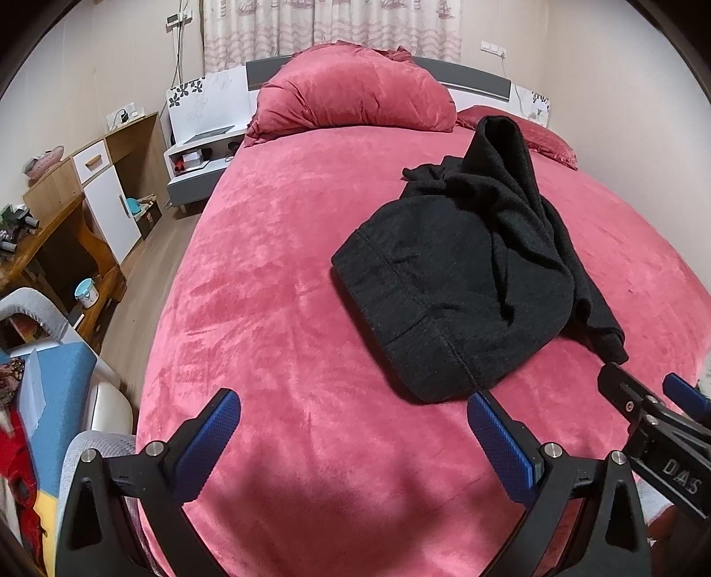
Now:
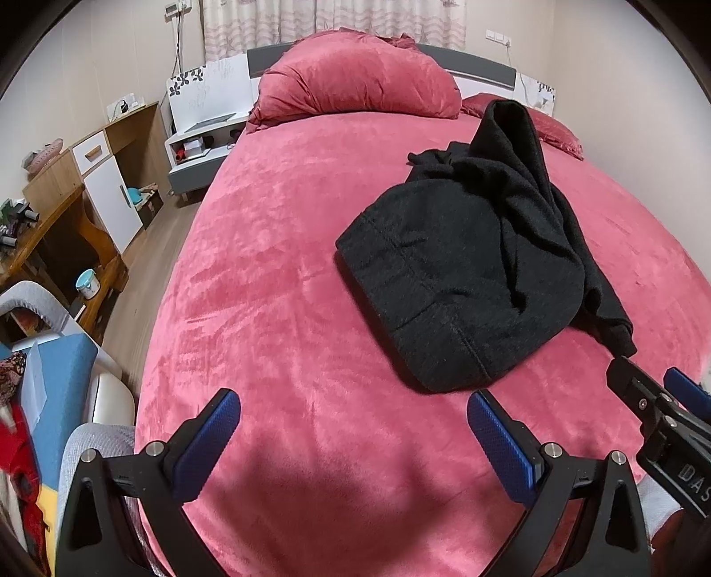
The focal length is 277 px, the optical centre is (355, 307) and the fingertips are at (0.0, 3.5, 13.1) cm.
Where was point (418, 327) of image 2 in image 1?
[410, 340]
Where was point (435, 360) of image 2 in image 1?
[426, 372]
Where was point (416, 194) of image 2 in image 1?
[409, 210]
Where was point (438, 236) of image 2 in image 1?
[430, 251]
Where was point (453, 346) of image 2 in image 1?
[443, 358]
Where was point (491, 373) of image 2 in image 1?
[481, 384]
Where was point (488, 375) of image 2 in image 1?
[477, 386]
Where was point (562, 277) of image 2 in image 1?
[551, 288]
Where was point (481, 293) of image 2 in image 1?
[471, 306]
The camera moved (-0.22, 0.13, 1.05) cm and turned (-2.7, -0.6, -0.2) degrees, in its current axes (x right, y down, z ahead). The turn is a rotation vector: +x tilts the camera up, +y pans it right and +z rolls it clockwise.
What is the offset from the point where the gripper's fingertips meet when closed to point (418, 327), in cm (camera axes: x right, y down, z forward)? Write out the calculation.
Same point in image 1: (410, 340)
Lens distortion: small
Corrected for the turn = (410, 340) rotated by (2.7, 0.6, 0.2) degrees = (413, 327)
Parallax in x = 413 - 418 = -5 px, too small to triangulate
Depth: about 21.9 cm
Right of the camera = (x - centre x) * depth / focal length = (418 - 355) * 21.9 / 277 = 5.0 cm
Down from the camera = (y - centre y) * depth / focal length = (327 - 307) * 21.9 / 277 = 1.6 cm
Offset = (right, down, depth) - fingertips = (5.0, 1.6, 21.9) - (0.0, 3.5, 13.1) = (5.0, -1.9, 8.8) cm
Between the fingers? no
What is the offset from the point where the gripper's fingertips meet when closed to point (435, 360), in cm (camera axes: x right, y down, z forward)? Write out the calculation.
Same point in image 1: (426, 372)
Lens distortion: small
Corrected for the turn = (426, 372) rotated by (2.7, 0.6, 0.2) degrees = (428, 359)
Parallax in x = 428 - 435 = -7 px, too small to triangulate
Depth: about 21.1 cm
Right of the camera: about 6.4 cm
Down from the camera: about 4.2 cm
Offset = (right, down, depth) - fingertips = (6.4, 4.2, 21.1) - (0.0, 3.5, 13.1) = (6.4, 0.7, 8.0) cm
Between the fingers? no
